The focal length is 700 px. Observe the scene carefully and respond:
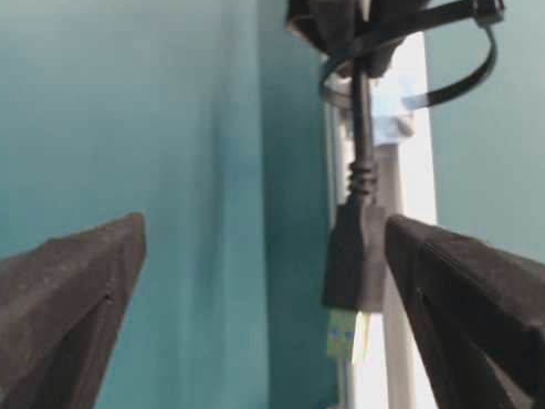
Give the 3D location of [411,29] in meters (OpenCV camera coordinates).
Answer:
(0.032, -0.040, 0.161)

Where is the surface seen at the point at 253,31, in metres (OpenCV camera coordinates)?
(-0.007, -0.063, 0.254)

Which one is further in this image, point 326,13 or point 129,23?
point 129,23

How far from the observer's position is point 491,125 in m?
0.254

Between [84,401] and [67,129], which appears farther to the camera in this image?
[67,129]

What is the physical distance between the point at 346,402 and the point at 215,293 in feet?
0.185

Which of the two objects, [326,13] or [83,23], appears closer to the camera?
[326,13]

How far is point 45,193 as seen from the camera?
0.239 meters

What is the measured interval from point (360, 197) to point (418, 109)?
0.049 m

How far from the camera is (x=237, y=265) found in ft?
0.780

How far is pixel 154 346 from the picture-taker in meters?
0.231

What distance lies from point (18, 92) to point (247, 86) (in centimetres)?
8.1

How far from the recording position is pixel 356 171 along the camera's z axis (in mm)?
184

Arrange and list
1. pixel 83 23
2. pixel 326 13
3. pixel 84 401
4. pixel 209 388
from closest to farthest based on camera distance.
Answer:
pixel 84 401
pixel 326 13
pixel 209 388
pixel 83 23

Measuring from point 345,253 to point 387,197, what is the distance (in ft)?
0.142

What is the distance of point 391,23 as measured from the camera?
0.165 meters

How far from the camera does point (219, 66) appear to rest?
251mm

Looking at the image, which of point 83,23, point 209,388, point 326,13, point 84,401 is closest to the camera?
point 84,401

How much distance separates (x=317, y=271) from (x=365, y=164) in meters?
0.065

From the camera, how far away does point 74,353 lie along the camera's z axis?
0.400 ft

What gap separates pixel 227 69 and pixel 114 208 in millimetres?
64

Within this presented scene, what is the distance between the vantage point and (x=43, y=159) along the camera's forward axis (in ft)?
0.791

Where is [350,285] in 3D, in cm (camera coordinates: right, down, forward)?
(2.0, 2.1, 18.0)
